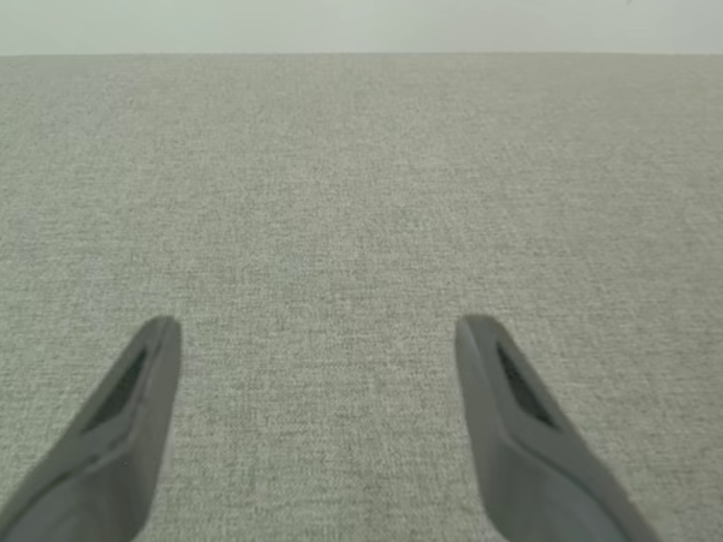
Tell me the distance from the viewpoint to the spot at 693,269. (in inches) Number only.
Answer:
9
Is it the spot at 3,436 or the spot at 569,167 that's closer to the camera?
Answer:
spot at 3,436
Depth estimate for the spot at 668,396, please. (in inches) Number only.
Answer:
8
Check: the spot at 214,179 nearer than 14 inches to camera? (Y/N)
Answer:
Y
